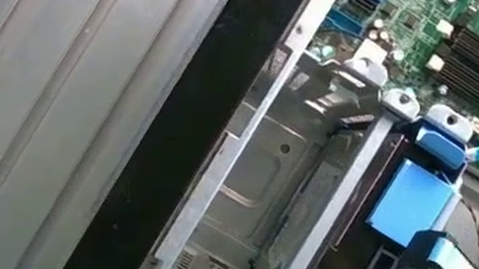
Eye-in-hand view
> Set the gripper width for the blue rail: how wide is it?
The width across the blue rail works out to 0.9 inches.
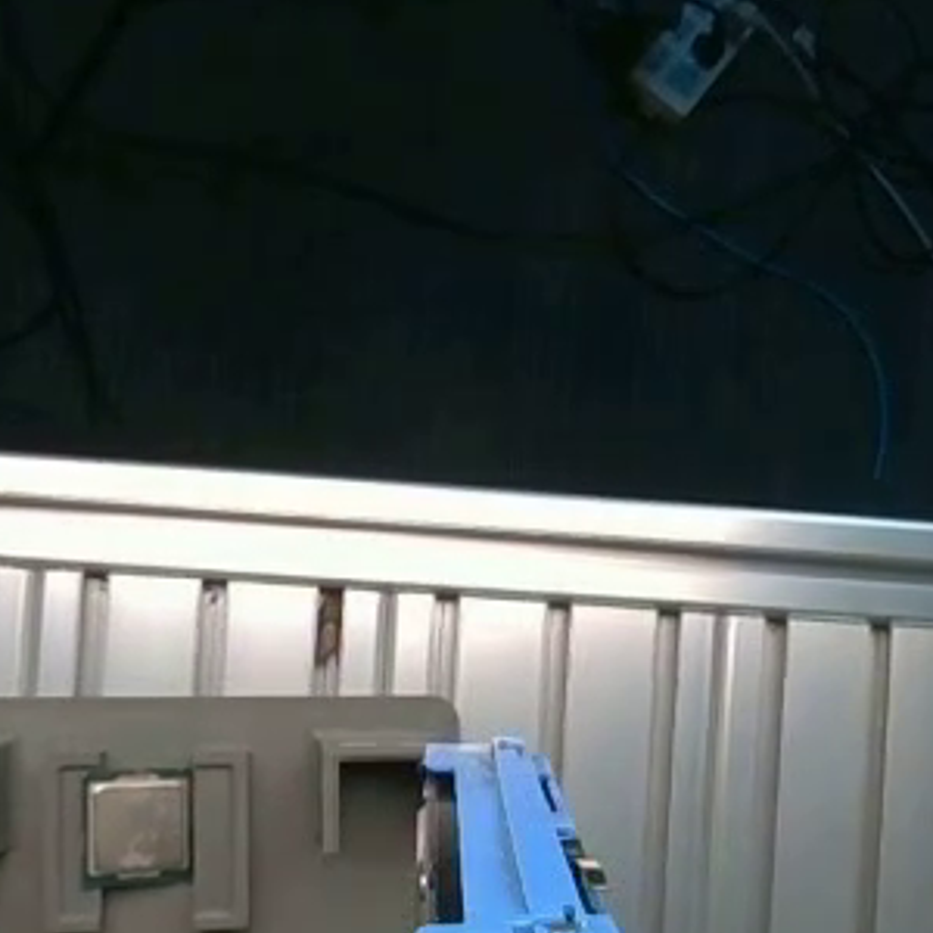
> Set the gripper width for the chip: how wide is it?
The width across the chip works out to 1.3 inches.
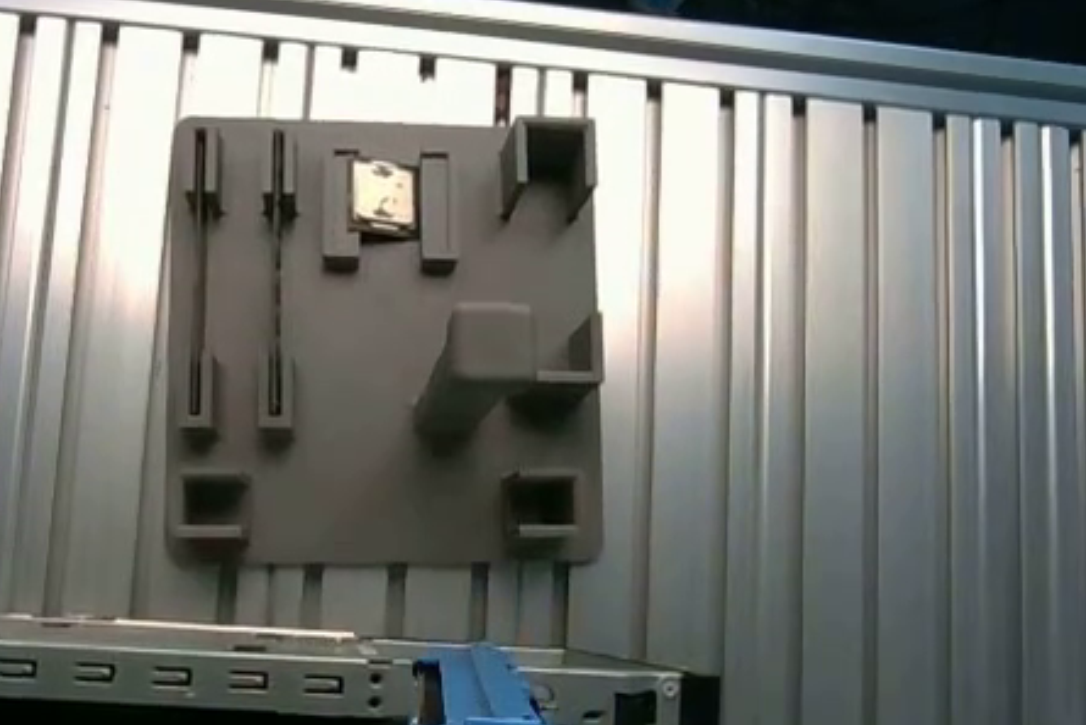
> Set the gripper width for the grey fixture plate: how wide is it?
The width across the grey fixture plate works out to 8.0 inches.
